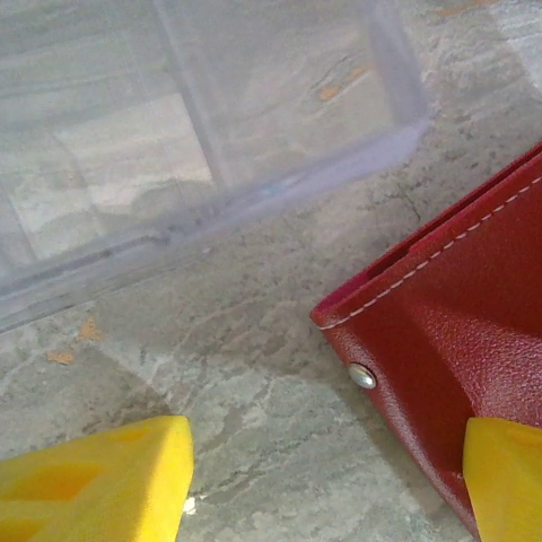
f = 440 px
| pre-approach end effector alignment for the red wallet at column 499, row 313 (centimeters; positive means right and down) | 3.5, -2.6 |
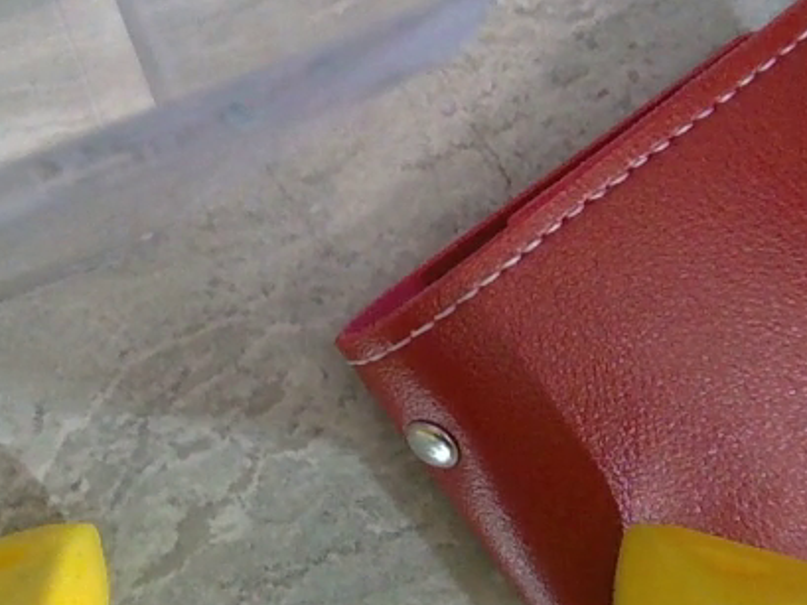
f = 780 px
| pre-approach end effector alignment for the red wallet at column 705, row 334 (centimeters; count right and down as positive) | 4.0, -2.7 |
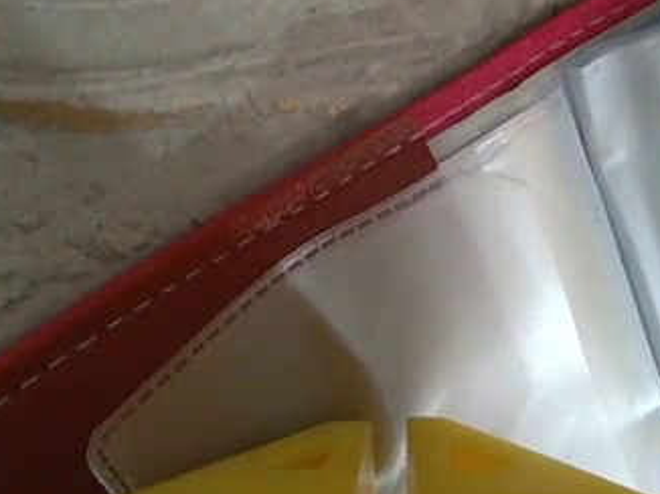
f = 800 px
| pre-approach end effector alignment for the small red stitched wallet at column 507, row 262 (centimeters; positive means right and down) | 1.4, -2.0 |
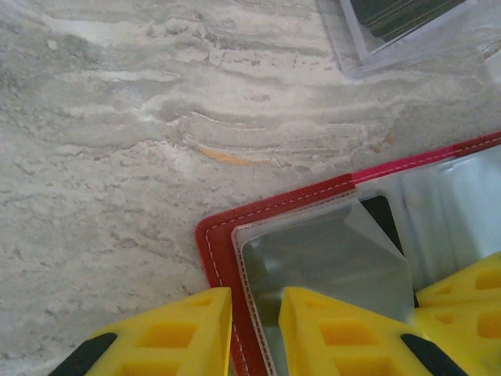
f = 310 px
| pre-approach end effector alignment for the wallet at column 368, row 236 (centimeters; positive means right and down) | 3.8, -1.1 |
